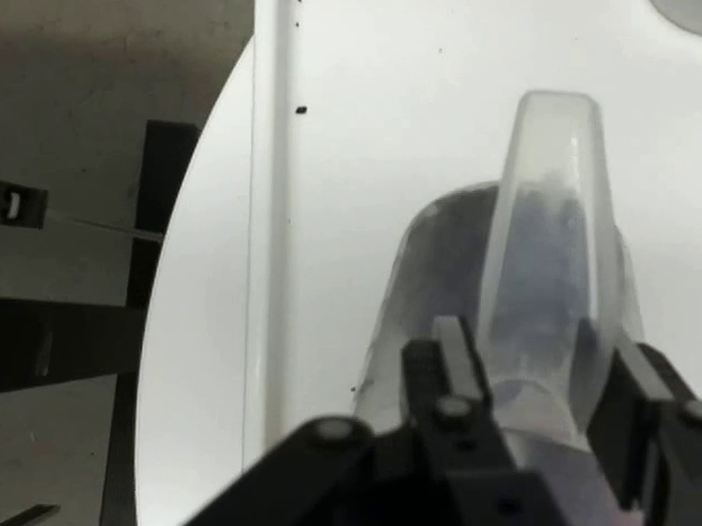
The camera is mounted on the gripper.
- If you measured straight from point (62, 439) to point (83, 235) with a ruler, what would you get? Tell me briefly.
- About 0.31 m apart.
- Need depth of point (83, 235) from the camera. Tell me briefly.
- 1.22 m, roughly.
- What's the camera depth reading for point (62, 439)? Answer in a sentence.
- The depth is 1.23 m.
